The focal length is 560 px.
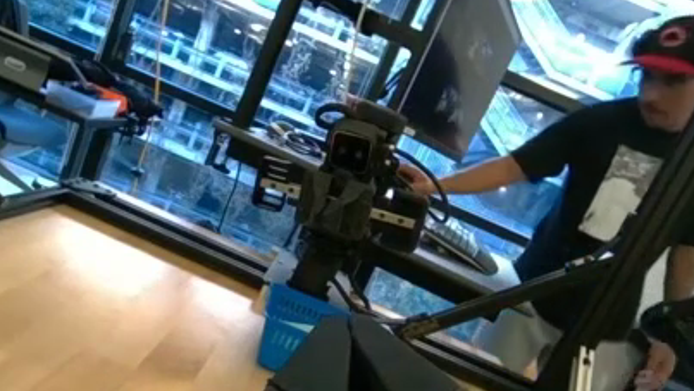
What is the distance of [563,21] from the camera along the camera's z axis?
3525 mm

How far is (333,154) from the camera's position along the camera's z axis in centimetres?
61.9

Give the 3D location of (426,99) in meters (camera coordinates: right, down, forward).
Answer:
(0.157, -0.193, 1.174)

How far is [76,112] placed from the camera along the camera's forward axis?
1848mm

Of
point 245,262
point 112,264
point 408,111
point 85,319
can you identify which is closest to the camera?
point 85,319

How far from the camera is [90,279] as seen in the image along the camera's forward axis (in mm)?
559

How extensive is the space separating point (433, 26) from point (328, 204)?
0.617 meters

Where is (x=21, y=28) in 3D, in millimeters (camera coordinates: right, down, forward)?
(-1710, -879, 2841)

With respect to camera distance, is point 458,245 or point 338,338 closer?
point 338,338

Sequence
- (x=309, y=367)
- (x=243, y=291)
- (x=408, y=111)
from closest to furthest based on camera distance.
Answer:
(x=309, y=367) → (x=243, y=291) → (x=408, y=111)

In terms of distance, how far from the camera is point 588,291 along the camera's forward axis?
2.519 ft

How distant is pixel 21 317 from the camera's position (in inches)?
17.14

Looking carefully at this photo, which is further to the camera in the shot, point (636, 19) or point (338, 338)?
point (636, 19)

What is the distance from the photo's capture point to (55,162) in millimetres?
3312

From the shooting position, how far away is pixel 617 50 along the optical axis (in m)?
3.554

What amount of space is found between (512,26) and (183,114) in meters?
2.524

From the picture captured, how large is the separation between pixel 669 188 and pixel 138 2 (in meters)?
3.416

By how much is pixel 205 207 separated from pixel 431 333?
2821 millimetres

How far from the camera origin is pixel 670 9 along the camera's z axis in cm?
351.9

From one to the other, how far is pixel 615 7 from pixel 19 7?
3.356m

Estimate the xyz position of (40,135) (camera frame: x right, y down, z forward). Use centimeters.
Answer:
(-160.4, -31.8, 279.9)

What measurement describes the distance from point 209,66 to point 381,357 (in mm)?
3618

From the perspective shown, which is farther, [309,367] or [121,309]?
[121,309]
